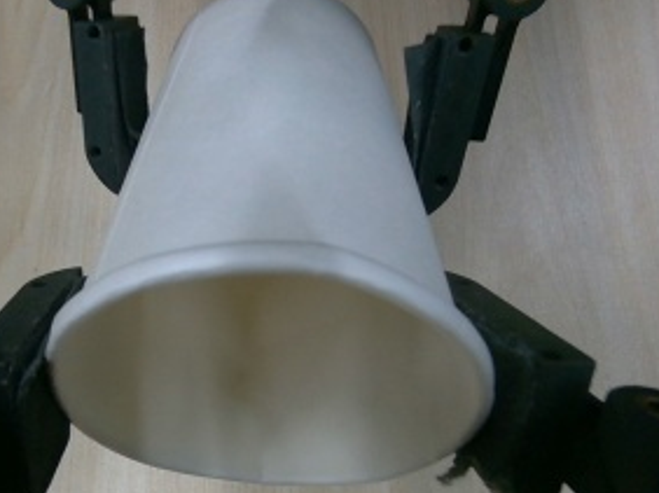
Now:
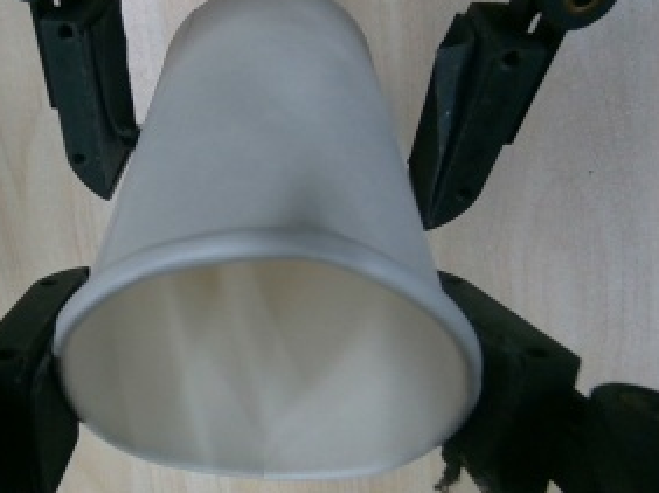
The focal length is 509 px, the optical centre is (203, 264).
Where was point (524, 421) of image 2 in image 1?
on the gripper
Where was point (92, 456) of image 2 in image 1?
out of view
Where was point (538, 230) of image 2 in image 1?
hidden
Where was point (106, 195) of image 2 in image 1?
moved
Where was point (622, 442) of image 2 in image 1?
on the gripper
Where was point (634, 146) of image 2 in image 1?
[604, 345]
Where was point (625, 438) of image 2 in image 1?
on the gripper
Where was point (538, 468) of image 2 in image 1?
on the gripper
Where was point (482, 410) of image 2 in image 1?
on the gripper
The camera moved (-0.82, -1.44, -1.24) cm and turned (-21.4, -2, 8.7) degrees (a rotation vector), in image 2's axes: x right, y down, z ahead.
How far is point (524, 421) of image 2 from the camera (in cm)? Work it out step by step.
Match in image 1: it moves with the camera, so can't triangulate
Depth by eye ≈ 6.5 cm
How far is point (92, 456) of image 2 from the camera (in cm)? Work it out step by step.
Match in image 1: out of view, so can't triangulate
Depth by eye ≈ 22.8 cm
